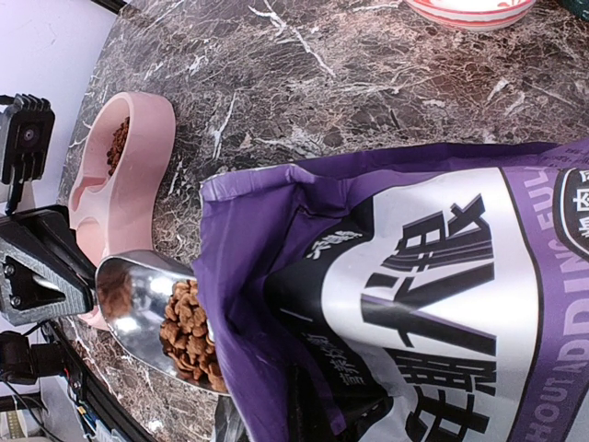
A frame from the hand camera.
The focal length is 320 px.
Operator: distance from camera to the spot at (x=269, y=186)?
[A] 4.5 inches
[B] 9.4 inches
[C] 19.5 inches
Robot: [A]
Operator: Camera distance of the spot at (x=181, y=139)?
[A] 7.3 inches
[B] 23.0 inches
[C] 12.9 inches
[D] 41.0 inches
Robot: [C]
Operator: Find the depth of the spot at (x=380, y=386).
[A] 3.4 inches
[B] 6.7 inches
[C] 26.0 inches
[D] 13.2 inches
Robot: [A]
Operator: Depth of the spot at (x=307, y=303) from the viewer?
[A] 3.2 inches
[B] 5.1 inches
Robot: [A]
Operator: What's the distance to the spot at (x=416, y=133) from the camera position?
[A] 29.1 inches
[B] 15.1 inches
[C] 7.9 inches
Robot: [C]
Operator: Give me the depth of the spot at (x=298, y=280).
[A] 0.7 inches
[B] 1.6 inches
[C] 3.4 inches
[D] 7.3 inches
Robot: [C]
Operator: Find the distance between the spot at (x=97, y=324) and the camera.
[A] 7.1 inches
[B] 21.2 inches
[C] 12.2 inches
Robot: [C]
